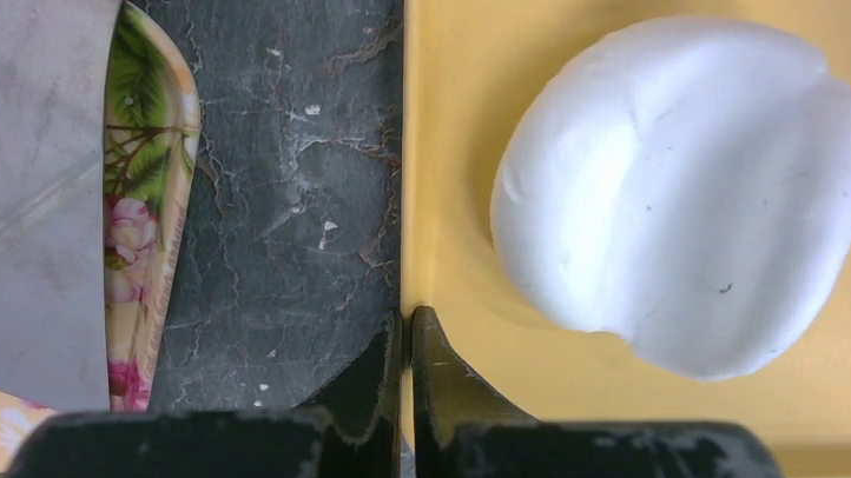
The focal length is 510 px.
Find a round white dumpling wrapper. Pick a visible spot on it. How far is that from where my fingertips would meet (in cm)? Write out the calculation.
Where the fingertips would meet: pixel (408, 319), depth ~ 14.9 cm
Round white dumpling wrapper: pixel (683, 183), depth ~ 11.4 cm
Ahead = object depth - fingertip depth = 11.4 - 14.9 = -3.5 cm
Right of the fingertips ~ 6.2 cm
Down from the fingertips ~ -3.5 cm
Total distance = sqrt(ahead**2 + right**2 + down**2) = sqrt((-3.5)**2 + 6.2**2 + (-3.5)**2) = 7.9 cm
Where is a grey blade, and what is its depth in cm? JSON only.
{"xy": [5, 225], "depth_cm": 12.3}
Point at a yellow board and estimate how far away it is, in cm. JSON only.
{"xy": [499, 24], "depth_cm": 12.1}
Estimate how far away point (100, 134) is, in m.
0.11
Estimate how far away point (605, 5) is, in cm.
12.0
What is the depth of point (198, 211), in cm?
13.8
